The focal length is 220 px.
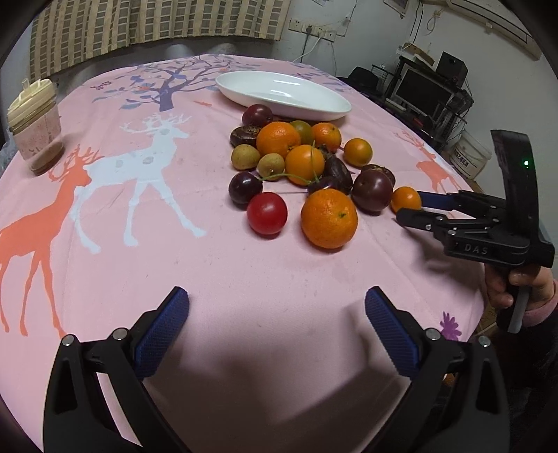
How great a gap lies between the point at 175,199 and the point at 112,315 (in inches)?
4.10

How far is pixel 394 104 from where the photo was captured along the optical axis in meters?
1.01

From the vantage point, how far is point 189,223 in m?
0.15

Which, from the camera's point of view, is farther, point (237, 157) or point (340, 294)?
point (237, 157)

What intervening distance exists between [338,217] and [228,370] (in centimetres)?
11.7

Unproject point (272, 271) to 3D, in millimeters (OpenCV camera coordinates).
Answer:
(-2, 28, 141)

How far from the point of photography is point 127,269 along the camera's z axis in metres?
0.12

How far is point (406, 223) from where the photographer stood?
186 millimetres

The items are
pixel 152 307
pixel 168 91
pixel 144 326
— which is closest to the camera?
pixel 144 326

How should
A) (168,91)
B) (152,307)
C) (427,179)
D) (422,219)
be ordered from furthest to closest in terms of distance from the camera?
(168,91)
(427,179)
(422,219)
(152,307)

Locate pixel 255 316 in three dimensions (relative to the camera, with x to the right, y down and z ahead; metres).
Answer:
(-0.012, 0.051, 0.119)

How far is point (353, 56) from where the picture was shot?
1081 millimetres

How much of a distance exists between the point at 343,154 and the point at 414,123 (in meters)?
0.99

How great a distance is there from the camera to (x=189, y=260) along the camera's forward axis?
13.4 centimetres

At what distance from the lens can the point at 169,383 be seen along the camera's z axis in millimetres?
82

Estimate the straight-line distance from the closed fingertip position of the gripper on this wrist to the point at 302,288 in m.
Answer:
0.02

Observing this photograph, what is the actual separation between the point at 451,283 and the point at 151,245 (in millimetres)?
266

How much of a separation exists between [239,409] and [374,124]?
1.610ft

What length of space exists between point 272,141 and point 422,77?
5.398ft

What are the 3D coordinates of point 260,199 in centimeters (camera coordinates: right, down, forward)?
(-1.1, -2.1, 15.0)

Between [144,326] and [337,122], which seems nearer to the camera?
[144,326]

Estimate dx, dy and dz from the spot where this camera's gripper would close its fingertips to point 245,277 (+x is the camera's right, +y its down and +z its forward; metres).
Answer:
(-0.019, -0.004, 0.004)

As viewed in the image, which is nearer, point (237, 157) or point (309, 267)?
point (309, 267)

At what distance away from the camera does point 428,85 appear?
0.95m

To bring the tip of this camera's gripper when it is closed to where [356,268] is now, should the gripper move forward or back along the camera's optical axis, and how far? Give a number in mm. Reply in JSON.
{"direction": "forward", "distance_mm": 23}

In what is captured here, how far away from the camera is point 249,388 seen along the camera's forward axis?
3.57 inches

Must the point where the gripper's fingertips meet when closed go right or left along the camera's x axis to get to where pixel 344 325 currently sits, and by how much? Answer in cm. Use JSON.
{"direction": "right", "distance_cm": 4.4}
